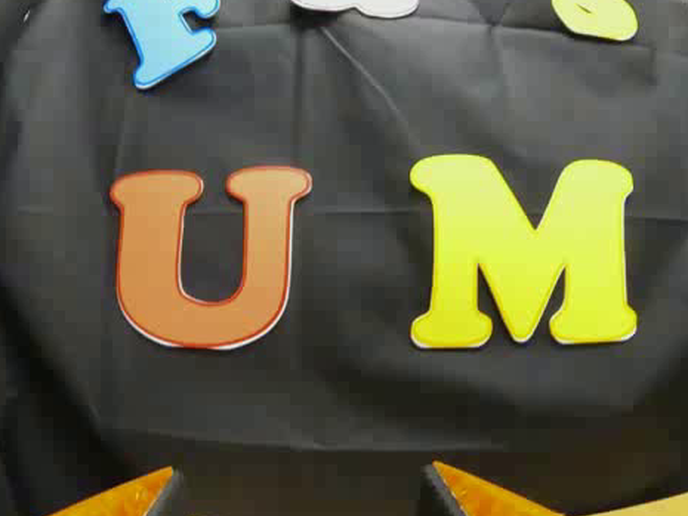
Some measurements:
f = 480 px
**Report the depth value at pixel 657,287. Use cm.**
59.3 centimeters.

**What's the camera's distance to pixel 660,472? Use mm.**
565 millimeters.

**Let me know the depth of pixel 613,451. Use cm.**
56.9 centimeters.

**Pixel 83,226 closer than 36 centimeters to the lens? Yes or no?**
No.

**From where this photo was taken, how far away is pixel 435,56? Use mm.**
649 millimeters.

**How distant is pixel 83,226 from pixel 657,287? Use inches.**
34.4 inches.

